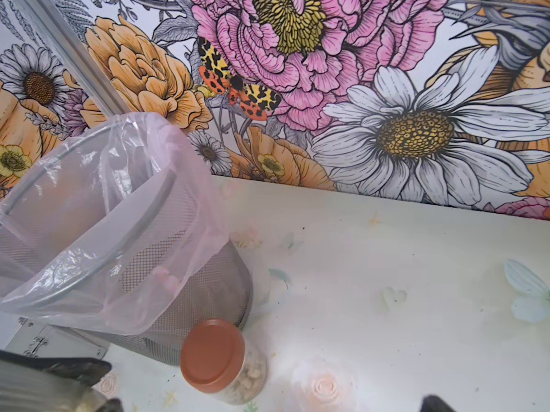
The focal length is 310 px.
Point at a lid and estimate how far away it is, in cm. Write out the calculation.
Pixel: (212, 352)
Opposite edges: (184, 341), (240, 369)
Size in the image = √((240 − 184)² + (369 − 341)²) = 63 px
Physical size ≈ 7.9 cm
Depth = focal length × physical size / size in the image = 310 × 7.9 / 63 = 38.9 cm
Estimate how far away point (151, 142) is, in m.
0.383
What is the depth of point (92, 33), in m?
0.580
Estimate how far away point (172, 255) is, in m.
0.325
